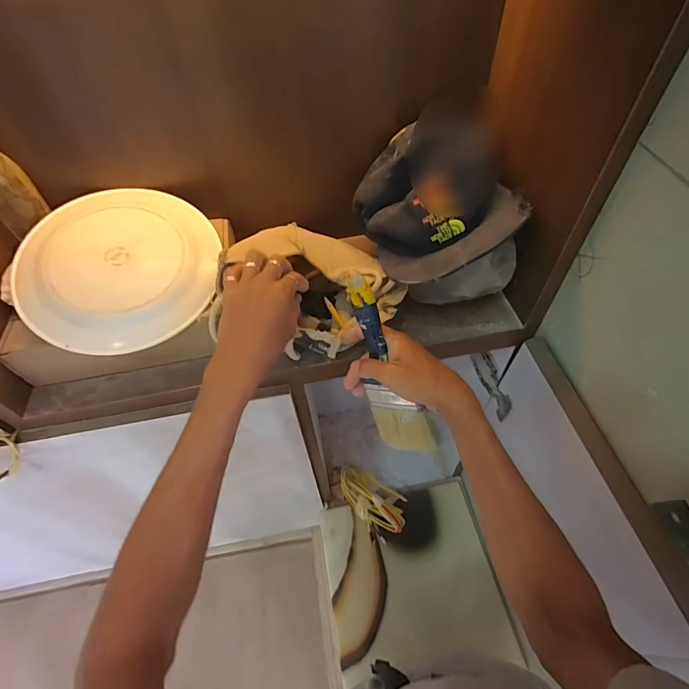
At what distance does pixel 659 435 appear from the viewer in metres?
0.375

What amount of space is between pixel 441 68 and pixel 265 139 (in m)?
0.243

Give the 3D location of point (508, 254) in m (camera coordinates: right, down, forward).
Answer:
(0.197, -0.108, 0.467)

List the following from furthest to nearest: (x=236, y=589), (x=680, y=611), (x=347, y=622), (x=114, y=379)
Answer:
1. (x=236, y=589)
2. (x=347, y=622)
3. (x=114, y=379)
4. (x=680, y=611)

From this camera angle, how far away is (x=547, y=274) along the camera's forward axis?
0.461 meters

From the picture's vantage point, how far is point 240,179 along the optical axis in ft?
1.829

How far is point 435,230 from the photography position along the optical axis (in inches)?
18.20

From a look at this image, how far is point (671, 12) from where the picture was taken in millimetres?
269

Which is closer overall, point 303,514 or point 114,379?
point 114,379

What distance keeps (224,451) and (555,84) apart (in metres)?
0.479

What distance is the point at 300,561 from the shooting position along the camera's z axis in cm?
100.4

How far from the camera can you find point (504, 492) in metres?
0.368

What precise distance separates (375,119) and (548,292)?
12.76 inches

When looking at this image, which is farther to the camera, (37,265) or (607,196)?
(37,265)

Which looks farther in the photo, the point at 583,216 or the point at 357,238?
the point at 357,238

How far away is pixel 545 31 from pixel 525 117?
0.074m

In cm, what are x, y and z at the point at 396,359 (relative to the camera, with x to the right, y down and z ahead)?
(5.5, 1.5, 41.0)

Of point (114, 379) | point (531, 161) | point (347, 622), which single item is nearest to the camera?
point (531, 161)

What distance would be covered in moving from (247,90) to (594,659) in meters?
0.689

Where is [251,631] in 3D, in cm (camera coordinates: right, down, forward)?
(-22.2, 68.5, 93.1)

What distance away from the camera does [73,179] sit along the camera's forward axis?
497 mm

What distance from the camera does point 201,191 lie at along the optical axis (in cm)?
55.3

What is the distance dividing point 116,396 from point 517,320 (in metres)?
0.533
